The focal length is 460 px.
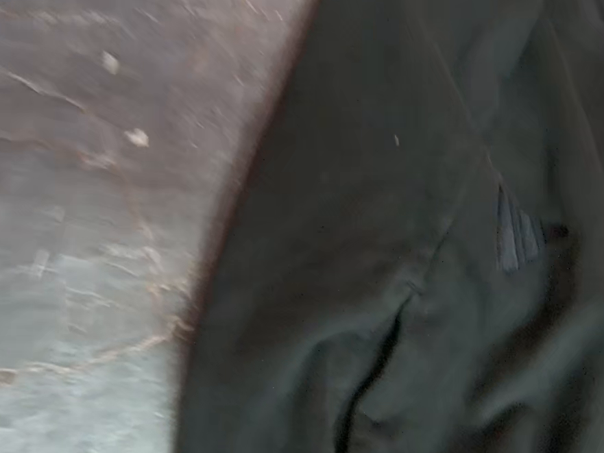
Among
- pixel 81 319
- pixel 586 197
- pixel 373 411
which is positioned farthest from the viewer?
pixel 586 197

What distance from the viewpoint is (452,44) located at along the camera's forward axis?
0.769 ft

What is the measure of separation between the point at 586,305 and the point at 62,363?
0.244 m

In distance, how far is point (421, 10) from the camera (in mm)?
233

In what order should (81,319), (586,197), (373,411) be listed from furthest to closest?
(586,197) → (373,411) → (81,319)

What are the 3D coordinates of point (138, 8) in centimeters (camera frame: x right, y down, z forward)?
(-6.5, -8.4, 20.6)

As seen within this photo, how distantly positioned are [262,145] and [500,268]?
0.133 m

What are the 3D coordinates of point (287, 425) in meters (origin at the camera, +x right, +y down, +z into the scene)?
(-0.005, 0.082, 0.206)

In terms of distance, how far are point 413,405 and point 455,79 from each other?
15.6cm

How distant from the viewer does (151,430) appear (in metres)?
0.199

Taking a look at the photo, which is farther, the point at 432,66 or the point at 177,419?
the point at 432,66

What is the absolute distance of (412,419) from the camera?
8.59 inches

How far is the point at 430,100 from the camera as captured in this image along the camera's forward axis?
0.227 m

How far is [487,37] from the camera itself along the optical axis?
0.776 ft

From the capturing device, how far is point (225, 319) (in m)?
0.207

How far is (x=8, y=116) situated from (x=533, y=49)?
0.829ft

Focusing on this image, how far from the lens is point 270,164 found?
0.710 feet

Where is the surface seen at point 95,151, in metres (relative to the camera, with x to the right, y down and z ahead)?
(-0.079, -0.027, 0.199)

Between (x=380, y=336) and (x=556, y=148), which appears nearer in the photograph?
(x=380, y=336)

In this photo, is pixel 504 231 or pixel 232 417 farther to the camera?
pixel 504 231

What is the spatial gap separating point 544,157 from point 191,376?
0.207 meters

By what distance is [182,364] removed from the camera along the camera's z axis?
20.4 centimetres

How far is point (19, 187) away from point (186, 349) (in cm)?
8.4
